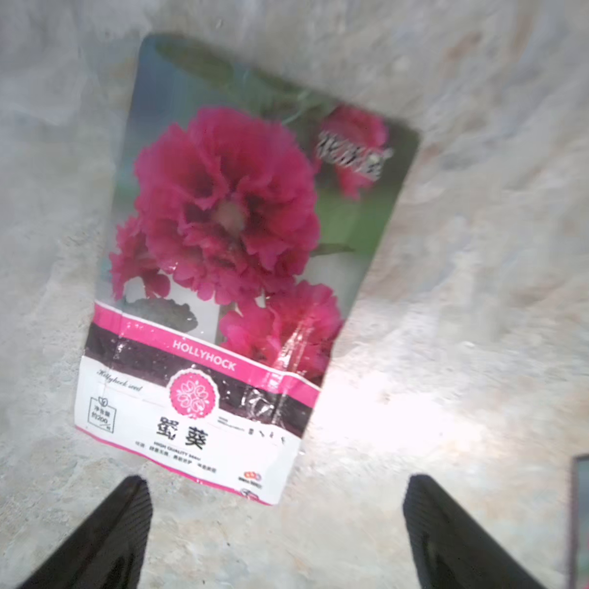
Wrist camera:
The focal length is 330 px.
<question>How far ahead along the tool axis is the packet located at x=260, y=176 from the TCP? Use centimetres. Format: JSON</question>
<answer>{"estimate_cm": 8.0}</answer>
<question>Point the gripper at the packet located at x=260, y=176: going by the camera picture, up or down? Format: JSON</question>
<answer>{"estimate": "up"}</answer>
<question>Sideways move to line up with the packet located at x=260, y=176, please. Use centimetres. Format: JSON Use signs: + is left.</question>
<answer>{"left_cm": 0.6}</answer>
